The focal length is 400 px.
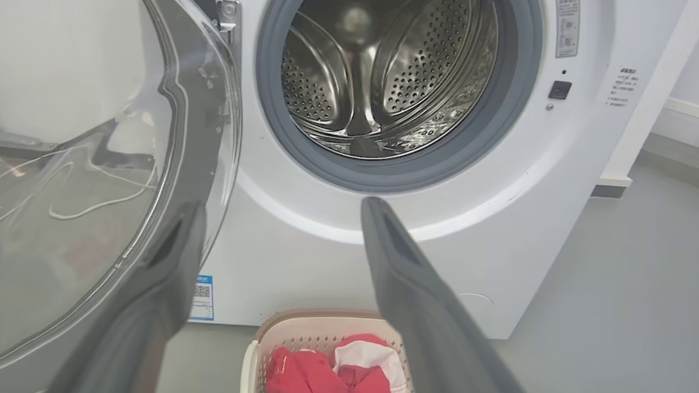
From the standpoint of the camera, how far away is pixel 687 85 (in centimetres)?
162.8

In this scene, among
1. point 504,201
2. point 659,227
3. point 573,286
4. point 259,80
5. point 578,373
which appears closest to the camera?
point 259,80

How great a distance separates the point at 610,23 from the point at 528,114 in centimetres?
12.9

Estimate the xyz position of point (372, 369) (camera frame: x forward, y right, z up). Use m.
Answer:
(0.590, 0.031, -0.251)

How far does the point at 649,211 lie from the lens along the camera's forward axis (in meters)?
1.318

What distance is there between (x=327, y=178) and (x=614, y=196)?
1204mm

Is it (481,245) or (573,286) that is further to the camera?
(573,286)

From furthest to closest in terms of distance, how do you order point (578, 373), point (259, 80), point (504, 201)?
point (578, 373) > point (504, 201) > point (259, 80)

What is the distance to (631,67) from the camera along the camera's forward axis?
0.491m

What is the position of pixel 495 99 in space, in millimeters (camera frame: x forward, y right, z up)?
(534, 187, 127)

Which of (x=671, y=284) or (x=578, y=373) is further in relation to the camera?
(x=671, y=284)

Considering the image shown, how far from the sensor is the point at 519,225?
0.608 m

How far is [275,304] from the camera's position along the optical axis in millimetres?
654

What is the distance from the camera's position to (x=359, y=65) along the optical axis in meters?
0.848

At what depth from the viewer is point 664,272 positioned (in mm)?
1059

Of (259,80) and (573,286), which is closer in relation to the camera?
(259,80)

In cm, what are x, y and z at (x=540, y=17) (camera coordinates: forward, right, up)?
(46.6, 21.5, 20.4)

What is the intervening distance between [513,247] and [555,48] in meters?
0.290

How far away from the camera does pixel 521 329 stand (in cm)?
83.4

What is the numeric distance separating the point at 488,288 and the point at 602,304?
42.5 cm

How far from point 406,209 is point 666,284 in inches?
32.31

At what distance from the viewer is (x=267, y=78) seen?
1.555 ft

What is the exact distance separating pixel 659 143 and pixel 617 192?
559mm
